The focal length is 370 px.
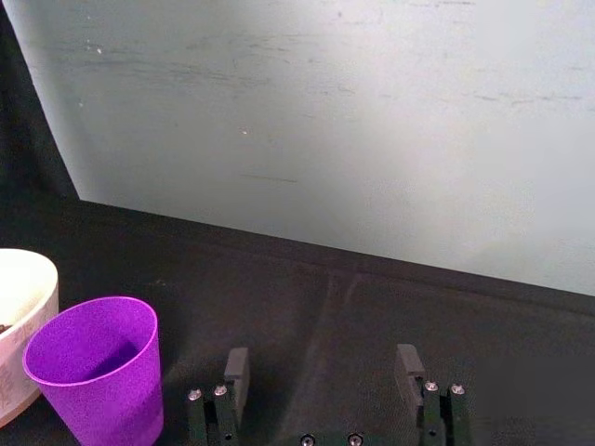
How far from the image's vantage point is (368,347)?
0.295 metres

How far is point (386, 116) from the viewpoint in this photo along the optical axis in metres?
0.625

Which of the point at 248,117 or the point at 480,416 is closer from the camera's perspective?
the point at 480,416

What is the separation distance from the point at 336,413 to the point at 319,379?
2.8 centimetres

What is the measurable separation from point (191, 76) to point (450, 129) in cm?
48.5

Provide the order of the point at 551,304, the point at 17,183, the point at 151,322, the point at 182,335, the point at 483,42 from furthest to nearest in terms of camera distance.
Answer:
1. the point at 17,183
2. the point at 483,42
3. the point at 551,304
4. the point at 182,335
5. the point at 151,322

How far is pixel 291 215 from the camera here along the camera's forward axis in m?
0.776

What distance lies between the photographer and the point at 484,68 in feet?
1.805

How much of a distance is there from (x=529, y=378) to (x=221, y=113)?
2.109ft

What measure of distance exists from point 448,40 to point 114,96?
2.169ft

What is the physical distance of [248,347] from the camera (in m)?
0.296

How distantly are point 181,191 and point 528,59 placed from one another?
0.696 metres

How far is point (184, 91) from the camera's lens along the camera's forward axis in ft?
2.369

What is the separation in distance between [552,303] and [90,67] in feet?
2.938

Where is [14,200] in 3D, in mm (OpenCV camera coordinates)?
(-410, -34, 526)

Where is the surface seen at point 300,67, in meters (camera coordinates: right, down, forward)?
(0.007, -0.271, 0.633)

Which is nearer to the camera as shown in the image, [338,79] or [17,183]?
[338,79]

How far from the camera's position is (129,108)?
0.781 metres

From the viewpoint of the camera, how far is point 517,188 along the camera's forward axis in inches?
24.11

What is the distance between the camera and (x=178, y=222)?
46.6 centimetres

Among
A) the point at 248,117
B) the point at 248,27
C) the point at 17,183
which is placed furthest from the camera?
the point at 17,183

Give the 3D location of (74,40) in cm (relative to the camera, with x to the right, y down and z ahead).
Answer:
(-46.0, -38.0, 75.1)

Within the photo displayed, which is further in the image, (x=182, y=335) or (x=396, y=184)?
(x=396, y=184)
